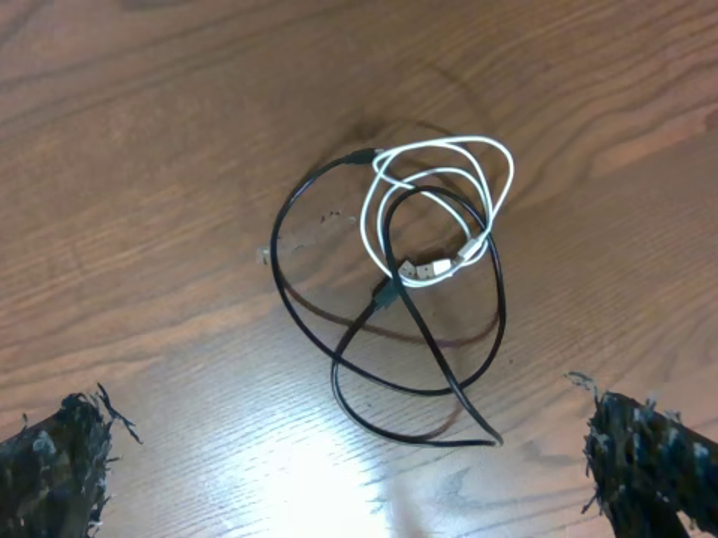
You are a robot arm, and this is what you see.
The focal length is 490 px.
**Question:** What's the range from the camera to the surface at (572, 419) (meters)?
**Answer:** The range from the camera to the surface at (572, 419) is 0.406 meters.

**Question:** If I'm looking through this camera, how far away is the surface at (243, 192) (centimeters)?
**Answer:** From the viewpoint of this photo, the surface at (243, 192) is 36.7 centimeters away.

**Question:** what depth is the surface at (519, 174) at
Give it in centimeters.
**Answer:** The surface at (519, 174) is at a depth of 38.5 centimeters.

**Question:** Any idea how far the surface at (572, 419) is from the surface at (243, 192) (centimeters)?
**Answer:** The surface at (572, 419) and the surface at (243, 192) sit about 32.3 centimeters from each other.

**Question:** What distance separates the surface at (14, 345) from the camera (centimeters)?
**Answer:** Measured from the camera, the surface at (14, 345) is 36.2 centimeters away.

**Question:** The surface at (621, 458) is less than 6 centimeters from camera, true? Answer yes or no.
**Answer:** No.

